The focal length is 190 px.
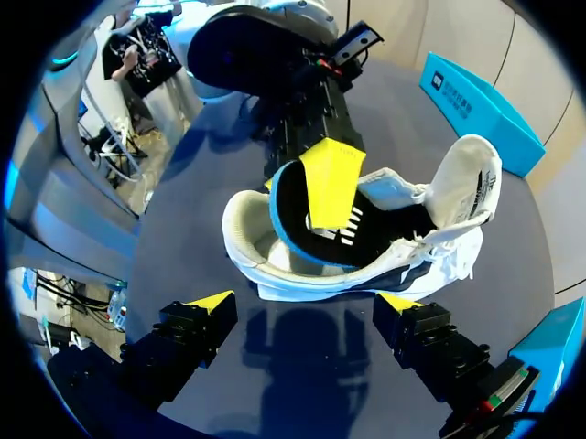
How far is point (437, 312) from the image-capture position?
0.06 m

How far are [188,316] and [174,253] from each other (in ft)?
0.69

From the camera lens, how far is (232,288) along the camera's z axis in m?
0.20

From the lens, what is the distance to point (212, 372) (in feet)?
0.52

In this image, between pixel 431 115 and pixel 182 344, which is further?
pixel 431 115

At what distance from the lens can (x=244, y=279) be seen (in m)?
0.21

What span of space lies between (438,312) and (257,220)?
0.12m

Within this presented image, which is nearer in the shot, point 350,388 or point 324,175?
point 324,175

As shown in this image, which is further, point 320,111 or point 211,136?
point 211,136

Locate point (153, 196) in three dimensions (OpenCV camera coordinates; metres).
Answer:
(-0.277, -0.052, 0.267)

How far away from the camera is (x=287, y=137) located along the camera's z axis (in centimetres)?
11.2

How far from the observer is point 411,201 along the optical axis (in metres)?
0.13

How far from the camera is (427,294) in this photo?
0.18m

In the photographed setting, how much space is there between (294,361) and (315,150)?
7.89 inches

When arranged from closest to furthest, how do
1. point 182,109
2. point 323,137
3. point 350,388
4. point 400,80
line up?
point 323,137 < point 350,388 < point 400,80 < point 182,109

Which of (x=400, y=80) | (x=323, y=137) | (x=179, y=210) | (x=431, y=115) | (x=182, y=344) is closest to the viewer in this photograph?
(x=182, y=344)

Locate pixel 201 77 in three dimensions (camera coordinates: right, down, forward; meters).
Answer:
(-0.072, -0.102, 0.089)

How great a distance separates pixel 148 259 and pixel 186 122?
170.2 cm

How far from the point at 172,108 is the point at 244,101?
1011 millimetres

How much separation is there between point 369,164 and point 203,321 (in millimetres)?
285

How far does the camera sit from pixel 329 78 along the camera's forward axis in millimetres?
86

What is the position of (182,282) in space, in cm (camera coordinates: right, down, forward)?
(-16.0, 7.4, 20.6)

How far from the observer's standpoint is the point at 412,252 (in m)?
0.11
